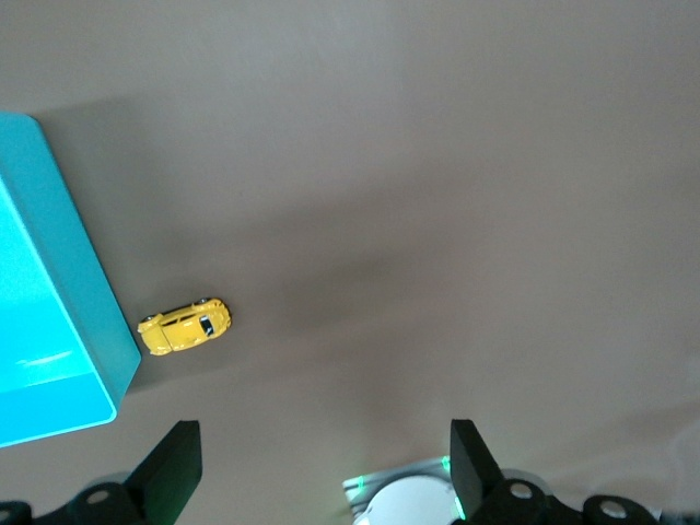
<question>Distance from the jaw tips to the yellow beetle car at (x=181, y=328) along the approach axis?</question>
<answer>31.6 centimetres.</answer>
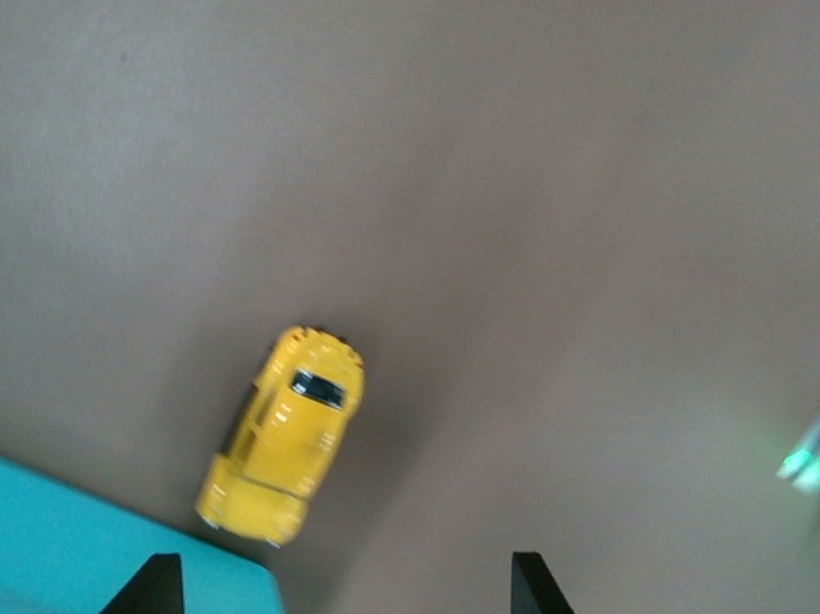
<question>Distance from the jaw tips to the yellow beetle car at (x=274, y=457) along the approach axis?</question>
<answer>7.5 centimetres.</answer>
